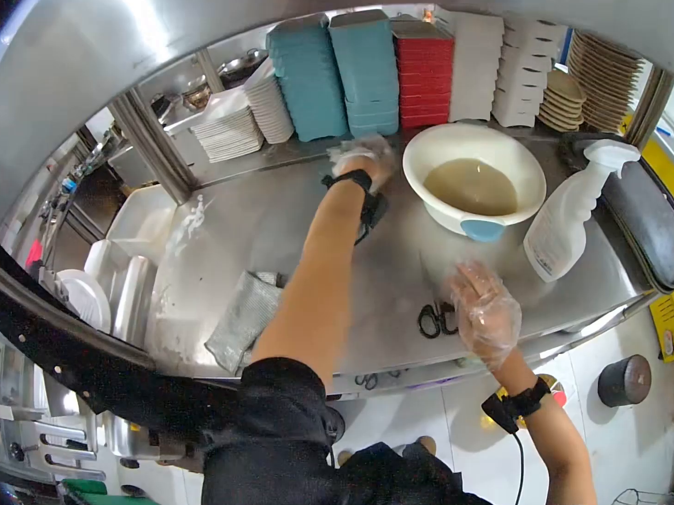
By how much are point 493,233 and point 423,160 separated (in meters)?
0.226

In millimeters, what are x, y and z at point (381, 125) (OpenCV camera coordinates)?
(102, -309, 633)

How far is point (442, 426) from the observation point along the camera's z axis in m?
1.101

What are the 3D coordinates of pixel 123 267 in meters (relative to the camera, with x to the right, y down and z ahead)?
(-0.777, 0.046, 0.809)

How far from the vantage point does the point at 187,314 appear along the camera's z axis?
482 millimetres

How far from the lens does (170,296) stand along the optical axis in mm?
506

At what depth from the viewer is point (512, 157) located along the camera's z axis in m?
0.463

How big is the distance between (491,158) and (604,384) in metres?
1.554

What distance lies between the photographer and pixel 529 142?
23.83 inches

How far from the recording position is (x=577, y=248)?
11.90 inches

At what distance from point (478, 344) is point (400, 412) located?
1087 millimetres

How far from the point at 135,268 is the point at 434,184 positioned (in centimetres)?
84.5

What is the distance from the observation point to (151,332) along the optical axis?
47.4 centimetres

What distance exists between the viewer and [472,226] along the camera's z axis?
1.201 feet

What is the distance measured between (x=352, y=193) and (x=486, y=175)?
0.963 ft

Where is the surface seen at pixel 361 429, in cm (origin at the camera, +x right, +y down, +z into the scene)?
(9.4, 85.6, 117.1)

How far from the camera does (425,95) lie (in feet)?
1.859
